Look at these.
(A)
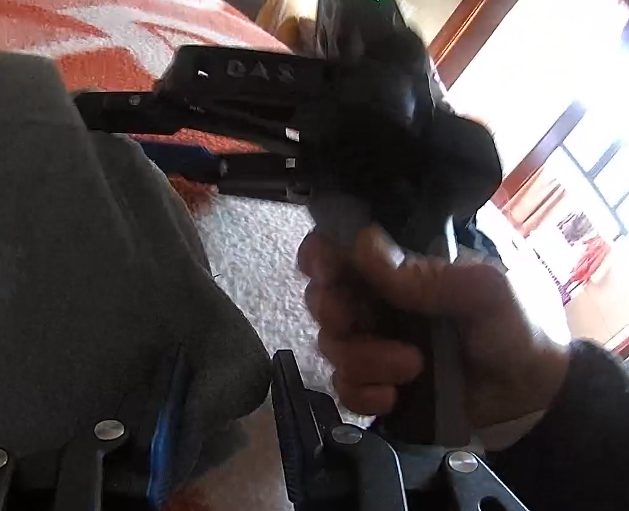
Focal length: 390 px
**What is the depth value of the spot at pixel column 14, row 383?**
about 7.4 cm

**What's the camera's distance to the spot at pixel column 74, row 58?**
about 22.5 cm

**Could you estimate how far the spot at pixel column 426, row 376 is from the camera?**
about 12.6 cm

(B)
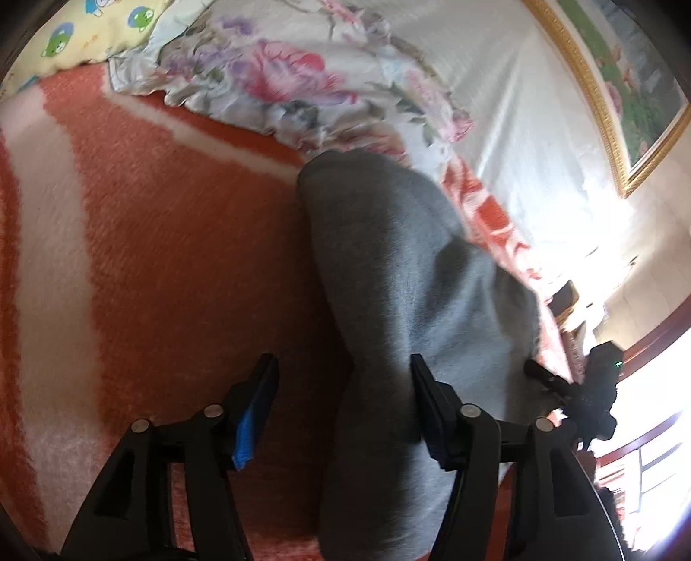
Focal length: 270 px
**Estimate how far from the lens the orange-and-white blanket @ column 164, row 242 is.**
about 11.0 cm

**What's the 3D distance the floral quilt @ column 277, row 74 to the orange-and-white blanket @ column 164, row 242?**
about 18.1 cm

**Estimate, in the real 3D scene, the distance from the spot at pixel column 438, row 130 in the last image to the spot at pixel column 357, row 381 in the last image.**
about 31.9 cm

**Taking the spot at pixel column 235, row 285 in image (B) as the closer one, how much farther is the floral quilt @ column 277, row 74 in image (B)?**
about 4.6 cm

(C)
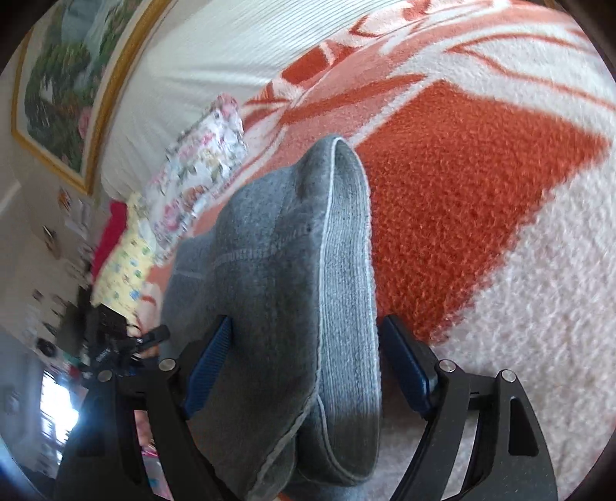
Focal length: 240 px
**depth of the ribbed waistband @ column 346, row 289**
about 9.2 cm

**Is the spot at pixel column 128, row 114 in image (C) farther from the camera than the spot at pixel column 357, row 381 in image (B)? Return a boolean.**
true

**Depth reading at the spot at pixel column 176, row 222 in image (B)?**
about 11.7 cm

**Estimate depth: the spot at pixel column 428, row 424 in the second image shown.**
about 8.1 cm

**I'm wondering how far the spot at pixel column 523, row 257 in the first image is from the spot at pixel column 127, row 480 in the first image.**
about 188.3 cm

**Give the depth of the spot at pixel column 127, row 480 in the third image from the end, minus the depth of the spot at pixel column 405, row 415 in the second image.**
-3.0 cm

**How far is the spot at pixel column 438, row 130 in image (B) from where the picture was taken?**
about 27.5 cm

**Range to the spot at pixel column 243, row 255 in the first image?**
about 20.6 cm

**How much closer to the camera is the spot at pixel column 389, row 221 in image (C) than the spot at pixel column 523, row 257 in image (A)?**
150.9 cm

